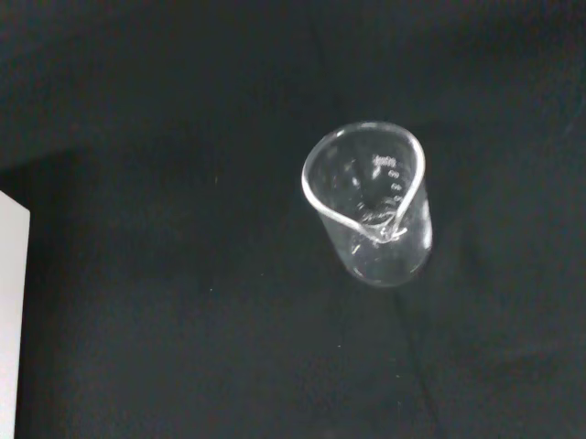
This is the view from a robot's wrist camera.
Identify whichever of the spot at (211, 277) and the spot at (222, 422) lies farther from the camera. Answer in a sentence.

Seen from the camera, of the spot at (211, 277) and the spot at (222, 422) the further one is the spot at (211, 277).

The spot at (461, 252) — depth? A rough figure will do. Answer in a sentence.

In this image, the depth of the spot at (461, 252) is roughly 301 mm.

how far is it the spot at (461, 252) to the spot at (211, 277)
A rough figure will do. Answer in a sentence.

The segment joining the spot at (461, 252) and the spot at (211, 277) has a length of 144 mm.

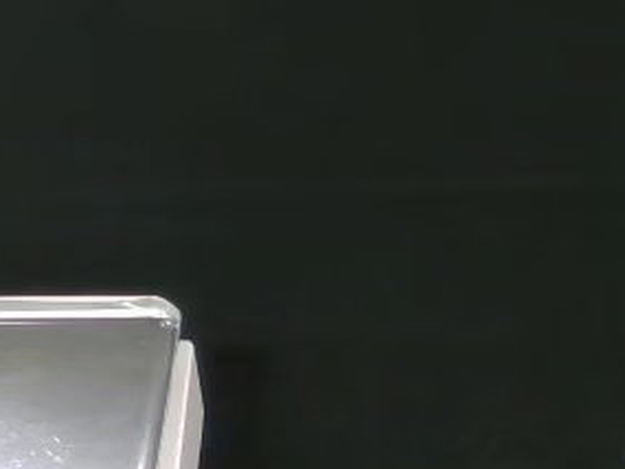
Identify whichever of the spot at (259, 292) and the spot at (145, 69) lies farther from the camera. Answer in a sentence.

Seen from the camera, of the spot at (259, 292) and the spot at (145, 69) the further one is the spot at (145, 69).

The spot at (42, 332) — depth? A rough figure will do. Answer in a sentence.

In this image, the depth of the spot at (42, 332) is roughly 622 mm.

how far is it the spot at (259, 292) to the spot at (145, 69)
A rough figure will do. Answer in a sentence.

The segment joining the spot at (259, 292) and the spot at (145, 69) has a length of 244 mm.

